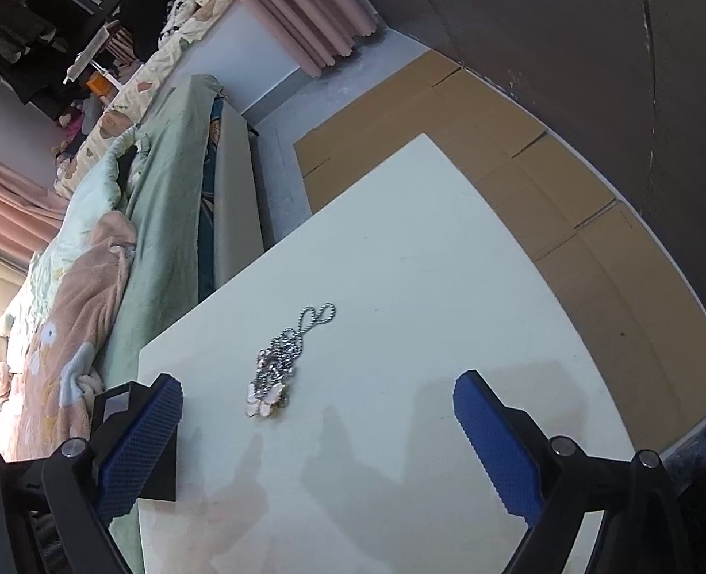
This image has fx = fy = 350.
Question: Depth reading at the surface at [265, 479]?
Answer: 9.4 in

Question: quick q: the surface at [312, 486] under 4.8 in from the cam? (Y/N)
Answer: N

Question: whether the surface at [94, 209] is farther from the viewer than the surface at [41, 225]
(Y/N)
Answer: N

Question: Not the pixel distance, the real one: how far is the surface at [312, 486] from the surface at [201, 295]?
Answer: 20.5 in

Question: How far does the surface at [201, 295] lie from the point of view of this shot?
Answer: 25.5 in

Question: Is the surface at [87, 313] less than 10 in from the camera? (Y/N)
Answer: N

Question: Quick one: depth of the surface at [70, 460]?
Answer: 2.2 in

